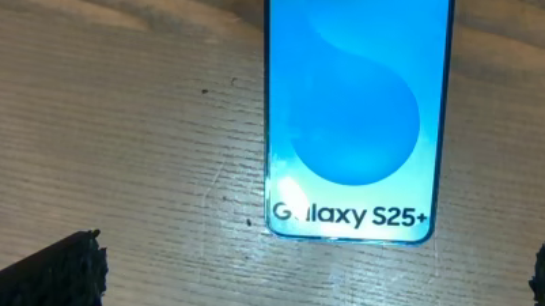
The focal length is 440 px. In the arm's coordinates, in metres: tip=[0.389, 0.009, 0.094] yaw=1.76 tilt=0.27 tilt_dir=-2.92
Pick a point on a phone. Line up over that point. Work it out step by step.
Phone: at (360, 63)
Spot straight below the gripper: (323, 142)
Error right in the picture ≈ 0.015 m
Error up in the picture ≈ 0.034 m
Picture right, in the arm's axes = (cos(yaw), sin(yaw)) = (cos(1.76), sin(1.76)) = (-0.188, 0.982)
Picture up, in the arm's axes = (-sin(yaw), cos(yaw)) = (-0.982, -0.188)
Move = error right · picture right + error up · picture up = 0.015 · (-0.188, 0.982) + 0.034 · (-0.982, -0.188) = (-0.036, 0.008) m
Target = tip + move = (0.389, 0.009) + (-0.036, 0.008) = (0.353, 0.017) m
Distance to move = √((-0.036)² + 0.008²) = 0.037 m
Already lined up (within 0.02 m)? 0.037 ≥ 0.02, so no
